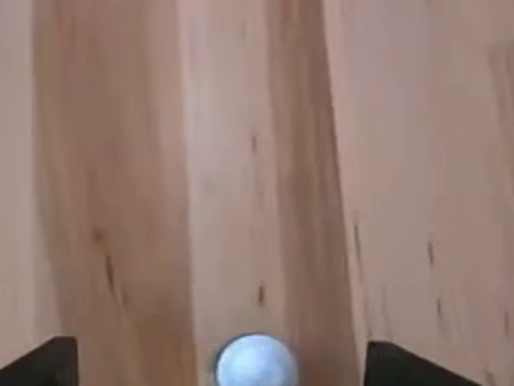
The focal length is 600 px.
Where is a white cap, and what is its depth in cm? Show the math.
Pixel: (257, 364)
Opposite edges: (217, 375), (296, 375)
Apparent span = 296 - 217 = 79 px
Real span: about 1.7 cm
Depth = focal length * real span / apparent span = 600 * 1.7 / 79 = 12.9 cm
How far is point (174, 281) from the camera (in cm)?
16.5
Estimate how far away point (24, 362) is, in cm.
9.5
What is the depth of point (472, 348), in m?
0.161
